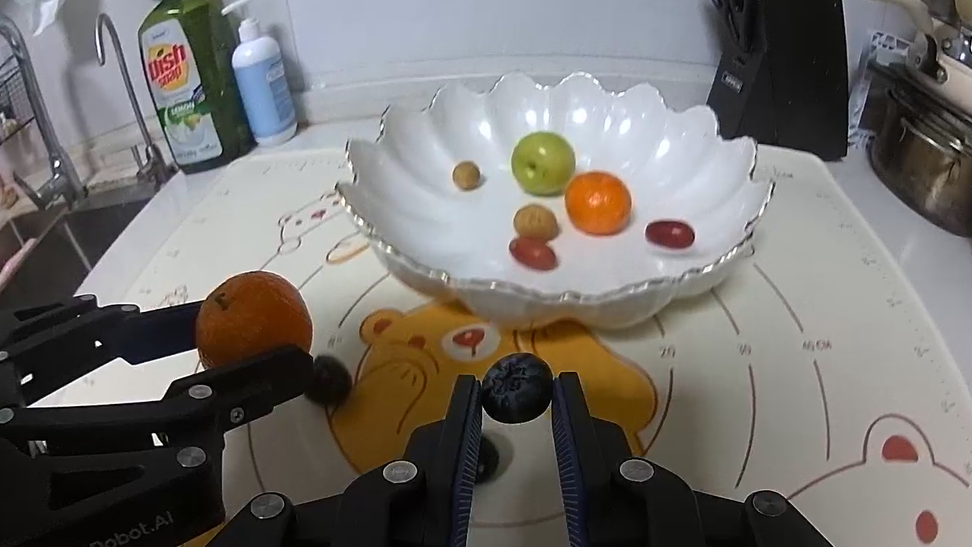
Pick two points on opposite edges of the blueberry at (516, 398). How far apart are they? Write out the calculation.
Actual size ≈ 2.0 cm
Opposite edges: (516, 354), (516, 423)
Size in the image = 423 - 354 = 69 px
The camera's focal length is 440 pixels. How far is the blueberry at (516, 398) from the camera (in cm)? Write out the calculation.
Depth = focal length * actual size / size in the image = 440 * 2.0 / 69 = 12.8 cm
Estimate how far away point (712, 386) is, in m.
0.218
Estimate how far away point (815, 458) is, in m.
0.176
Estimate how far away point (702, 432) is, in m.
0.198
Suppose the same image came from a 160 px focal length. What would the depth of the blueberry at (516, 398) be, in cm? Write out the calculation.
Depth = focal length * actual size / size in the image = 160 * 2.0 / 69 = 4.6 cm
